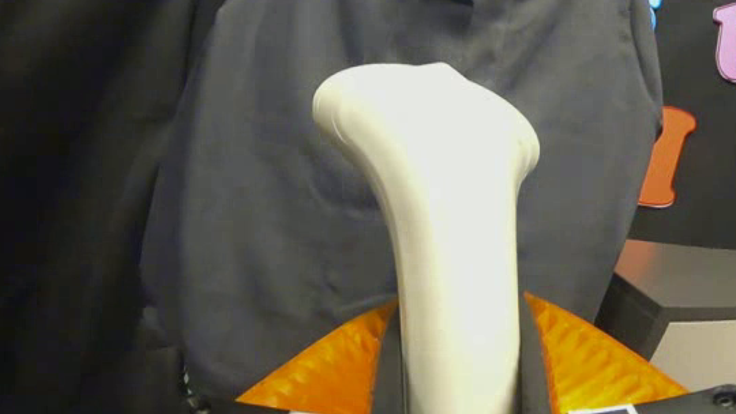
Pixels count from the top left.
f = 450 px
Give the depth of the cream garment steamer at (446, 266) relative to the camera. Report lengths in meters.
0.118

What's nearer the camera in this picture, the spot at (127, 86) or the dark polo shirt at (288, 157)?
dark polo shirt at (288, 157)

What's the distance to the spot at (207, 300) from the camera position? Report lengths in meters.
0.368

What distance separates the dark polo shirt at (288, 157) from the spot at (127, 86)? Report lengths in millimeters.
706

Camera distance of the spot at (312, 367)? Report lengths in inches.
4.3

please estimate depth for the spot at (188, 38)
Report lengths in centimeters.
99.0

